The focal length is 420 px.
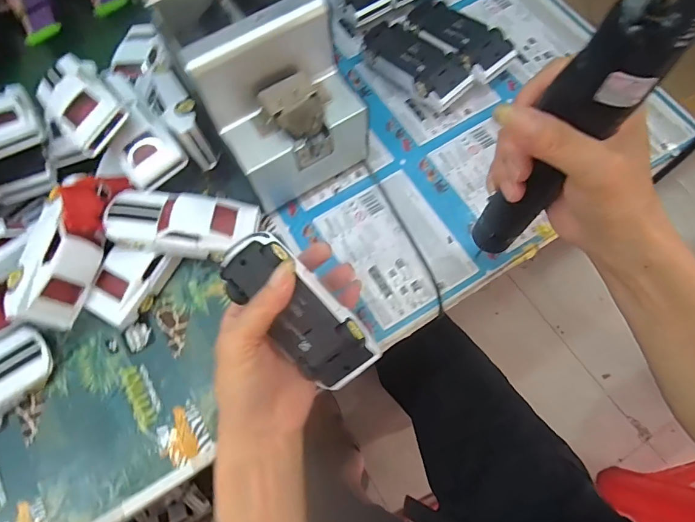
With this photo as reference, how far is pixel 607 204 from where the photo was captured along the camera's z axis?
0.758 ft

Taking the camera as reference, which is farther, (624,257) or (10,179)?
(10,179)

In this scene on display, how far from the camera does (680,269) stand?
0.872ft

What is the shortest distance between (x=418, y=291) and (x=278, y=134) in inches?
7.56

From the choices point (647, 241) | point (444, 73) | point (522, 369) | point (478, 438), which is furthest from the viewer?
point (522, 369)

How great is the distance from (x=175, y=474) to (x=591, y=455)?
1.059 meters

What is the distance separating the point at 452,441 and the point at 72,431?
0.422 metres

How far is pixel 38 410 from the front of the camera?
1.219 ft

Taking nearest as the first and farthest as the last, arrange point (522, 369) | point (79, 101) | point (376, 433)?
point (79, 101) < point (376, 433) < point (522, 369)

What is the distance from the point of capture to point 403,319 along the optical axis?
1.264 feet

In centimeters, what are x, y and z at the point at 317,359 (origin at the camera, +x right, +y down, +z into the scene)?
(-2.3, 7.3, 31.0)

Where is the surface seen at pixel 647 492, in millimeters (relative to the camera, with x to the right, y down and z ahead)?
(617, 475, 856)

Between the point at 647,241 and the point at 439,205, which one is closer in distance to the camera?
the point at 647,241

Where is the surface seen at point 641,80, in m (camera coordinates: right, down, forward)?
(0.137, -0.084, 0.195)

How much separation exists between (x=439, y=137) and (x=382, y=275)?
171 millimetres

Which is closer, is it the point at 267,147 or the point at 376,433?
the point at 267,147

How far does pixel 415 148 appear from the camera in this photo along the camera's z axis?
0.451 meters

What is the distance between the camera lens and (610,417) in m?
1.029

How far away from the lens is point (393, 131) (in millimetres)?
459

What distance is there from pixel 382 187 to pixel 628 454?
3.261ft

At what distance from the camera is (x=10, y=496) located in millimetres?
348

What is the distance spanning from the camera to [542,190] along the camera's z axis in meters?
0.293

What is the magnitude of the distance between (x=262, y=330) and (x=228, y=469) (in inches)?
3.85
